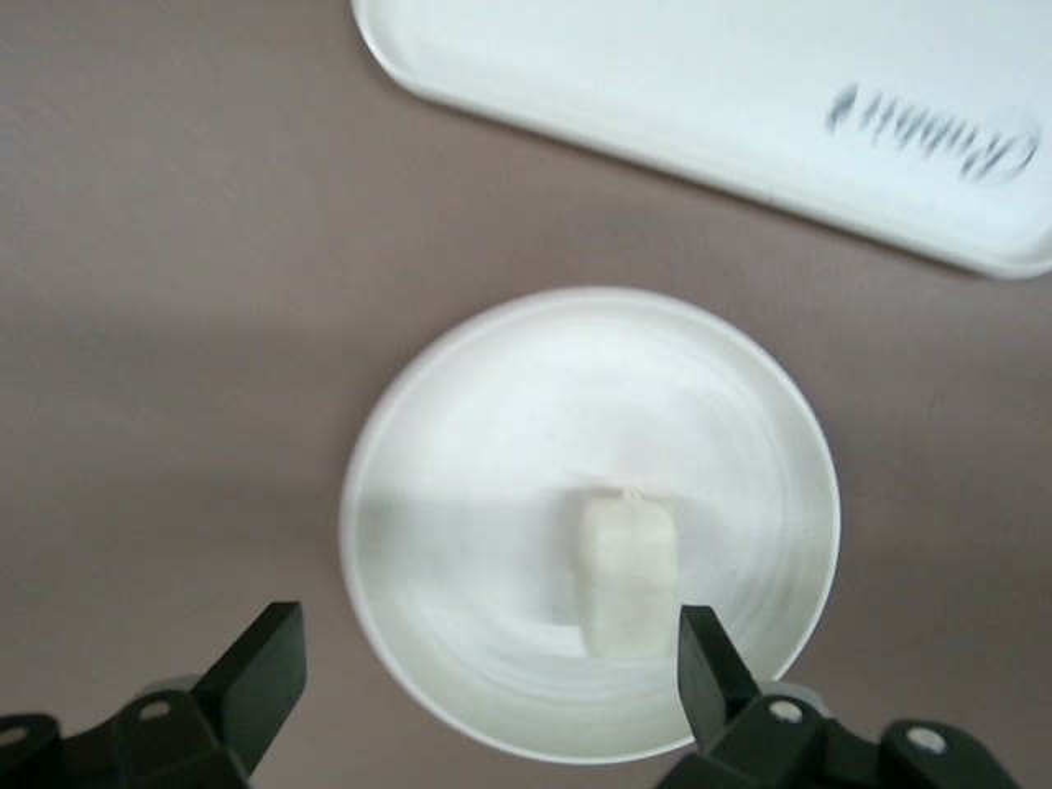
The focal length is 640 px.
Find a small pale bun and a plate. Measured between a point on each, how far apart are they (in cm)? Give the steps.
Small pale bun: pixel (625, 572), depth: about 25.4 cm
Plate: pixel (479, 477), depth: about 26.6 cm
Offset in the image plane: about 7.0 cm
Depth offset = 26.6 - 25.4 = 1.2 cm
Total distance = sqrt(offset in the image plane^2 + depth offset^2) = sqrt(7.0^2 + 1.2^2) = 7.1 cm
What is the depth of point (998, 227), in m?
0.252
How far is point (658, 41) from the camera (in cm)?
24.0
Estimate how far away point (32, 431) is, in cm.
26.5
